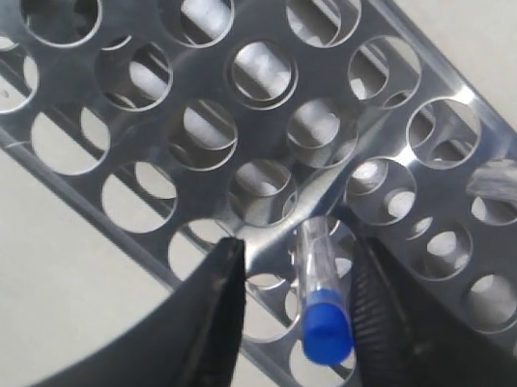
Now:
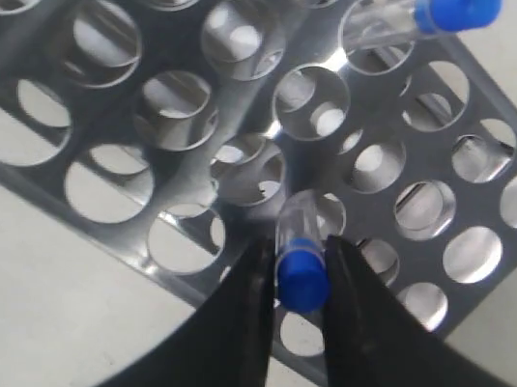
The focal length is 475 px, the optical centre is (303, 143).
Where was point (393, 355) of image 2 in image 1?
on the gripper
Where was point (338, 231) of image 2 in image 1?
hidden
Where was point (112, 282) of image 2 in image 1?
hidden
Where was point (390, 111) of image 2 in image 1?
[509, 254]
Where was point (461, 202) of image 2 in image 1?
out of view
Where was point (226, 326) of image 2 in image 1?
on the gripper
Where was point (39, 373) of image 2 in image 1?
out of view
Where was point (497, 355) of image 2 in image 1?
out of view
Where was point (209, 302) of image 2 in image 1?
on the gripper
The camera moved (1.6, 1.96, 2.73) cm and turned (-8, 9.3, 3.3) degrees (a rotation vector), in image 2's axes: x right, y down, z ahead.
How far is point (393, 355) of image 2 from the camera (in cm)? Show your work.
Same point in image 1: it moves with the camera, so can't triangulate
Depth by eye: about 6.9 cm
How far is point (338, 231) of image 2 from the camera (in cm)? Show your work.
Same point in image 1: hidden, so can't triangulate
Depth by eye: about 15.1 cm
